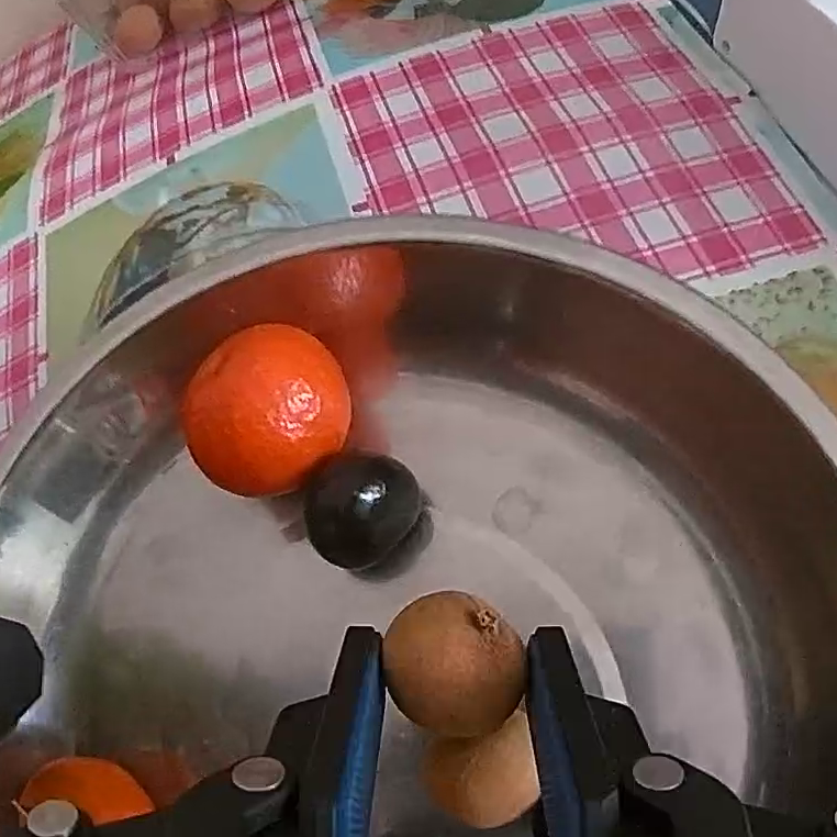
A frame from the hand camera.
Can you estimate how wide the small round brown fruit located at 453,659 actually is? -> 2.6 centimetres.
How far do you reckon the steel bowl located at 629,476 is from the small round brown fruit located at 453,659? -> 6.7 centimetres.
